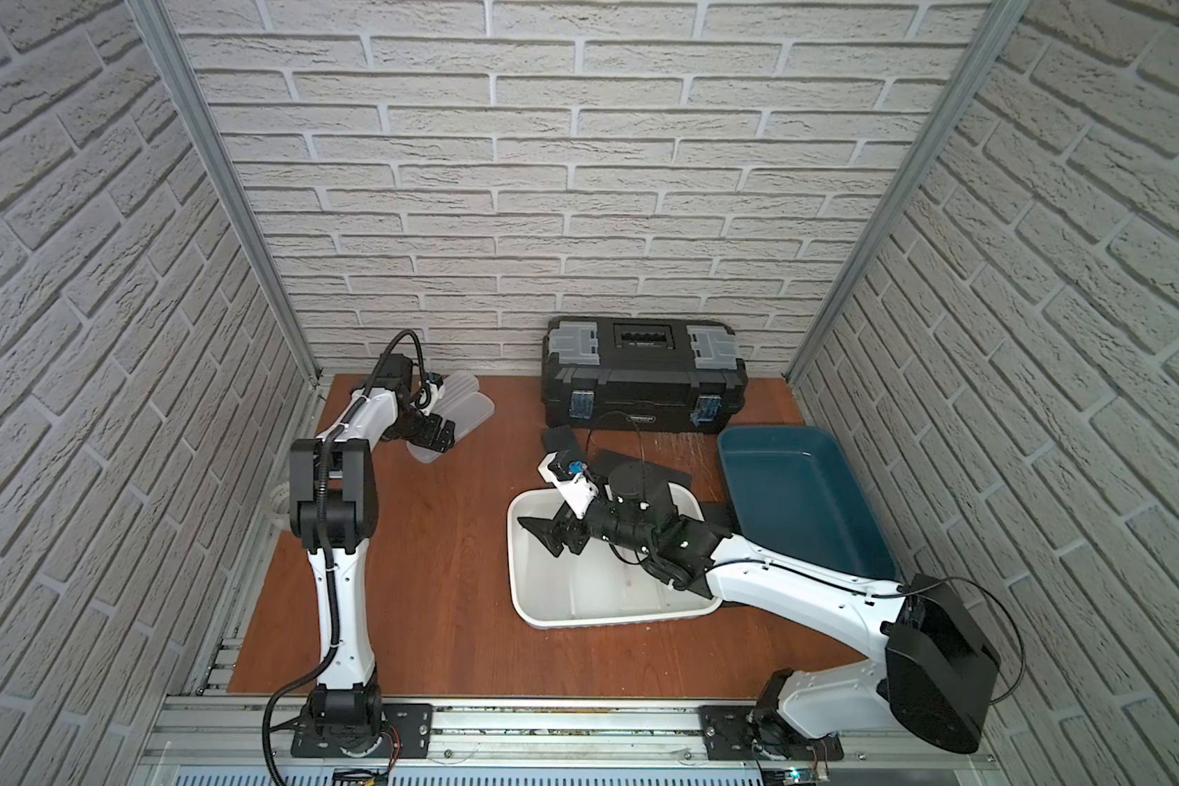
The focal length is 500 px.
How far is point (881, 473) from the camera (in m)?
0.965
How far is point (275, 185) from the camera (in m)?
0.917
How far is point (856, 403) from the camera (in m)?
1.042
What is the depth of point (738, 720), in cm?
76.8
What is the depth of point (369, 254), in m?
1.032
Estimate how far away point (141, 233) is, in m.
0.710
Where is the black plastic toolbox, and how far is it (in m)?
(611, 373), 0.996 m
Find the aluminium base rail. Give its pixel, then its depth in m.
(475, 752), 0.744 m
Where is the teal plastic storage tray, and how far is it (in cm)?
(803, 499), 105.0 cm
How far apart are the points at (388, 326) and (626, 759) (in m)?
0.964
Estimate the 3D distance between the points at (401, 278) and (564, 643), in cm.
78.8
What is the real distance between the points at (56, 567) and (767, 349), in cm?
134.5
